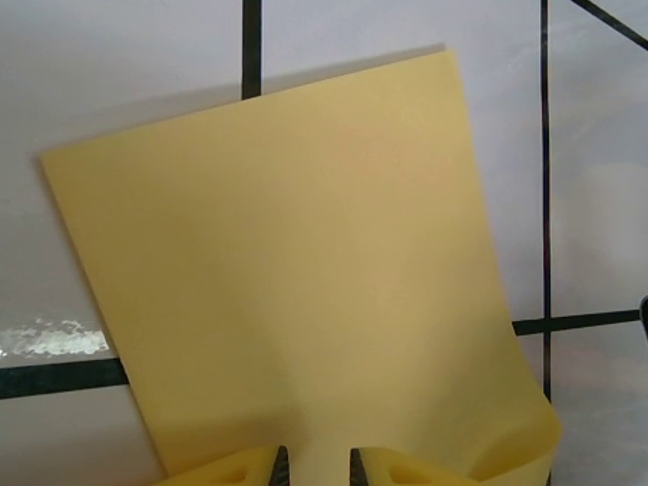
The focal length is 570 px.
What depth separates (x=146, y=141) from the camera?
0.278 ft

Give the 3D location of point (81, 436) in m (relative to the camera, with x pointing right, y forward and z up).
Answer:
(-0.034, 0.077, -0.027)

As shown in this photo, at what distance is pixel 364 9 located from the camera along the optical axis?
0.385ft

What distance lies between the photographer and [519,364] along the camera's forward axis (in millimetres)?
145

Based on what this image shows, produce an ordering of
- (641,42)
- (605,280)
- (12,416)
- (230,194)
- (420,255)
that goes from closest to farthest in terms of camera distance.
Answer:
(12,416) → (230,194) → (420,255) → (605,280) → (641,42)

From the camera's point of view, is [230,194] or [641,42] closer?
[230,194]

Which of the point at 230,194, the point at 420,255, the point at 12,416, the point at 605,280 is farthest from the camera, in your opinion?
the point at 605,280

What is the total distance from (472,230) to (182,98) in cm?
7.6

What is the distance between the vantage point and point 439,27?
0.133 m

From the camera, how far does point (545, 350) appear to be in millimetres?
159

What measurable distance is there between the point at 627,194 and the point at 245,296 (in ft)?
0.526

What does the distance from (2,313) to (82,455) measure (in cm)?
2.3

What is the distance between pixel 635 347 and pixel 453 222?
0.114 meters

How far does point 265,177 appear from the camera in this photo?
0.099 metres

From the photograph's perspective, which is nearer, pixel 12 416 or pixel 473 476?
pixel 12 416

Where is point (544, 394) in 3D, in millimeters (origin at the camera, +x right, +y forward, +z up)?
(60, 153, -41)

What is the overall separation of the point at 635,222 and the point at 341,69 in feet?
0.471

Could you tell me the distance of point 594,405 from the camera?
0.178 m

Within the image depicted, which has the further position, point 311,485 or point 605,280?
point 605,280

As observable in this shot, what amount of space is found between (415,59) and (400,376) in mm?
69

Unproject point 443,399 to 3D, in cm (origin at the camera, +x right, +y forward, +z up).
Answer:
(2.6, 12.4, -3.4)

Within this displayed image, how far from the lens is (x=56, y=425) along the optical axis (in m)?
0.074

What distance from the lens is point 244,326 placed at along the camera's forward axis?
0.094 m
